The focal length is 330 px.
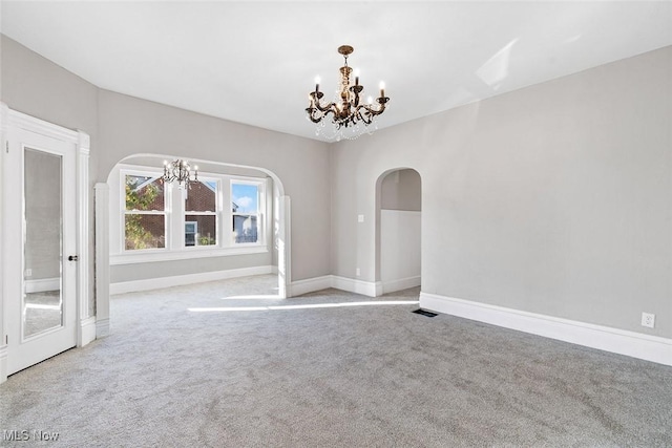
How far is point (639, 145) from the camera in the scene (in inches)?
120

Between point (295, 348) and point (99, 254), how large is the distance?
2396mm

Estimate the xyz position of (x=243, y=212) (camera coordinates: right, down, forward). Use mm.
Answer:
(-2188, -272, 7715)

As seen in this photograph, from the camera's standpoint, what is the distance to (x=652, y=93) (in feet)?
9.74

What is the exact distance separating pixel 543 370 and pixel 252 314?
337 centimetres

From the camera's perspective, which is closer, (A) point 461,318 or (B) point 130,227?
(A) point 461,318

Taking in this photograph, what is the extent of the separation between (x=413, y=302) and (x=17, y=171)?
15.7 ft

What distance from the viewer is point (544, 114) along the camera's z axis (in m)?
3.62

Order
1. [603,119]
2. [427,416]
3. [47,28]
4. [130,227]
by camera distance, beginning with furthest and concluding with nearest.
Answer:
1. [130,227]
2. [603,119]
3. [47,28]
4. [427,416]

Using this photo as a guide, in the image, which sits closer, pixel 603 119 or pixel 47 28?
pixel 47 28

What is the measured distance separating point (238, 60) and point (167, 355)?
2.88 meters

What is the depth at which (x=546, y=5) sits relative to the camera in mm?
2281

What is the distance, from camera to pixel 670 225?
289 centimetres

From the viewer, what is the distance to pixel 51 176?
3146mm

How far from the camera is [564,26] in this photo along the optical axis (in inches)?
99.4

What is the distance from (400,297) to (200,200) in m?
4.65

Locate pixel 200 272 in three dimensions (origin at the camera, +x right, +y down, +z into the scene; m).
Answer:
(-2.83, 1.00, 6.81)

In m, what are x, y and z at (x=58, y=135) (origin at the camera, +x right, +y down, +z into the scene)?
(-2.67, -0.85, 3.14)

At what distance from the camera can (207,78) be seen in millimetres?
3432

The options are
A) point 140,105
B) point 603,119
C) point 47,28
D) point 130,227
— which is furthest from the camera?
point 130,227

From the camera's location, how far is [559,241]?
11.6ft

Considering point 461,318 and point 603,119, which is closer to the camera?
point 603,119

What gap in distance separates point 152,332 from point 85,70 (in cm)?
286
